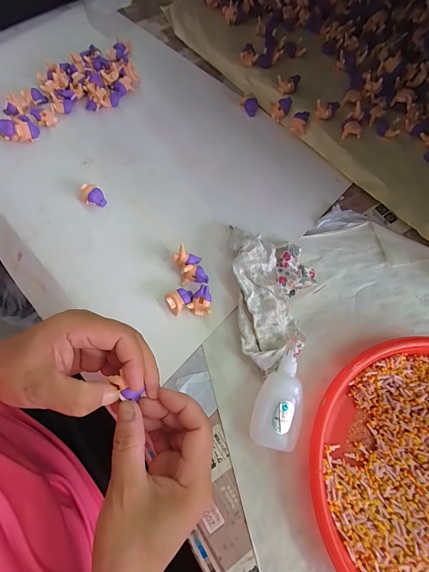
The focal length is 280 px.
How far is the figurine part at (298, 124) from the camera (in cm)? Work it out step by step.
Edge pixels: (304, 111), (297, 136)
True size ≈ 3.5 cm
Size in pixels = √((304 − 297)² + (136 − 111)²) = 26 px
Depth = focal length × true size ÷ size in pixels = 280 × 3.5 ÷ 26 = 37.7 cm
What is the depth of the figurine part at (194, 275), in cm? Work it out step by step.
Edge pixels: (181, 276), (208, 276)
True size ≈ 2.9 cm
Size in pixels = 208 − 181 = 27 px
Depth = focal length × true size ÷ size in pixels = 280 × 2.9 ÷ 27 = 30.1 cm
